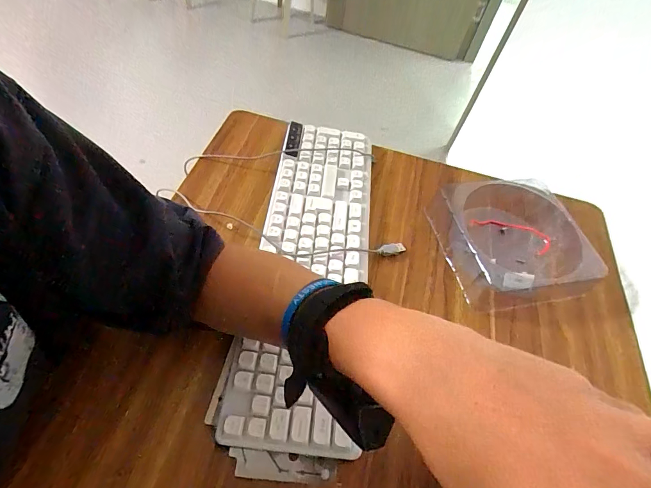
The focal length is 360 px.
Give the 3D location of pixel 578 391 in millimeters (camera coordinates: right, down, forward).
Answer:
(120, 70, 172)

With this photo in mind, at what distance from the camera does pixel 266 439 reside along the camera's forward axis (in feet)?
1.023

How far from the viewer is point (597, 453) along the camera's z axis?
0.500 ft

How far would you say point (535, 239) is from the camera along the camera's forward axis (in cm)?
49.6

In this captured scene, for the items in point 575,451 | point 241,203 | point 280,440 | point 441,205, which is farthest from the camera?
point 241,203

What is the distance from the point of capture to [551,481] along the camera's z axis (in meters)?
0.148

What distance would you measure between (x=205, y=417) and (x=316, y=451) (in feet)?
0.335

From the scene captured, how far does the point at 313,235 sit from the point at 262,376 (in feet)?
0.558

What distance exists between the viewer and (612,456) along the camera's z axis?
15.2 cm

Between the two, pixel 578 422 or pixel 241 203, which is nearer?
pixel 578 422

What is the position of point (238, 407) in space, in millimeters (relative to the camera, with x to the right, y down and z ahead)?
(-77, 145, 321)

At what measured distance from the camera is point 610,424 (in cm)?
16.3

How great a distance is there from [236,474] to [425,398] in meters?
0.218

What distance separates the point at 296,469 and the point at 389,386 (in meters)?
0.193

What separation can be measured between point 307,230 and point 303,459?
238mm

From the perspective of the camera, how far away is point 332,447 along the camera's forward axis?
314mm

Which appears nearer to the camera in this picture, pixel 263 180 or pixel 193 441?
pixel 193 441

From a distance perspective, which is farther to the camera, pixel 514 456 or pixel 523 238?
pixel 523 238

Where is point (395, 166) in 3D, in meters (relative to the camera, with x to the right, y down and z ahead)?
(0.105, -0.116, 0.545)

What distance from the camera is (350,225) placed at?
0.450m

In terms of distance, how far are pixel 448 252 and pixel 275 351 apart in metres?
0.251

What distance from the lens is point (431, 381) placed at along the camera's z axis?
17.0cm

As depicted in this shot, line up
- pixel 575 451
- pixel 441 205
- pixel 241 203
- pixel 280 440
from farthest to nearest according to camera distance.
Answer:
pixel 241 203
pixel 441 205
pixel 280 440
pixel 575 451
